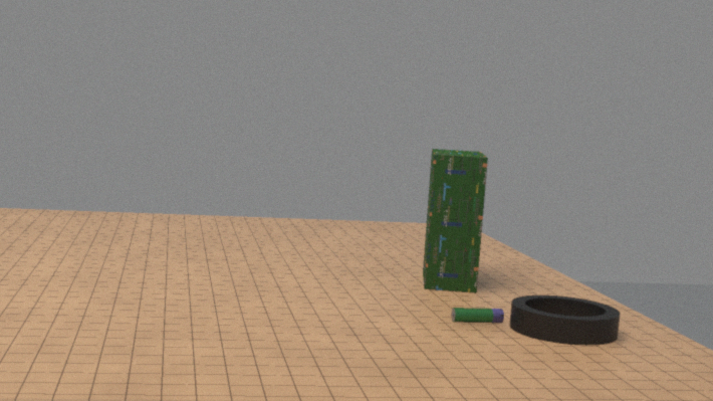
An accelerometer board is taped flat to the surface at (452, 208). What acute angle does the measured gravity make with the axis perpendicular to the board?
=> 90 deg
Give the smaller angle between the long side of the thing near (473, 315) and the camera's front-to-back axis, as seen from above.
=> 78 deg
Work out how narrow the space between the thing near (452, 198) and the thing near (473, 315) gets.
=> 12.6cm
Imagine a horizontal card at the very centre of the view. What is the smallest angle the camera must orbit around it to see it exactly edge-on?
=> 7 deg
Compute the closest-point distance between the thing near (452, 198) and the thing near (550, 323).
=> 11.2cm
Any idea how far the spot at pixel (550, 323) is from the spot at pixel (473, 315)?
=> 8.1cm
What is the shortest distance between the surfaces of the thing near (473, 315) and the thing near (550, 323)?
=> 0.6cm
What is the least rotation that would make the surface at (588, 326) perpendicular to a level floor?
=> 0 deg
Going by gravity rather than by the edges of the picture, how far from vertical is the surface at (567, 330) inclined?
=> 0 deg
